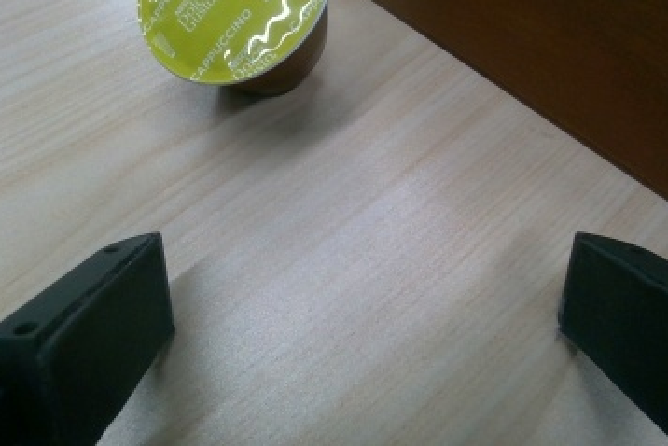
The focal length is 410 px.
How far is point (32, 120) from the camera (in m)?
0.128
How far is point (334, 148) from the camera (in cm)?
12.3
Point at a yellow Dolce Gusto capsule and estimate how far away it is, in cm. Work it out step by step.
Pixel: (245, 43)
Edge pixels: (150, 46), (323, 46)
Span in the image = 323 - 150 = 173 px
Actual span ≈ 4.6 cm
Distance from the camera = focal length * actual span / span in the image = 410 * 4.6 / 173 = 10.9 cm
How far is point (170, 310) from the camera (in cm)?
10.0
